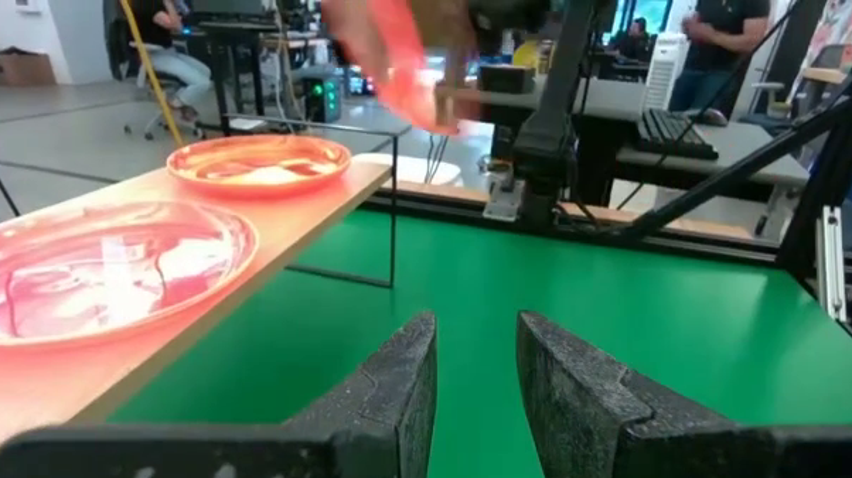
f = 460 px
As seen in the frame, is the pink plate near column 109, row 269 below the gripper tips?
No.
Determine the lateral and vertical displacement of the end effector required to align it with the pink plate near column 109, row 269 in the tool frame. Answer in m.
You'd move 0.202 m to the left and 0.040 m down.
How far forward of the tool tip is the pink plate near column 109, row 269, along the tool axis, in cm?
Close to 14.9 cm.
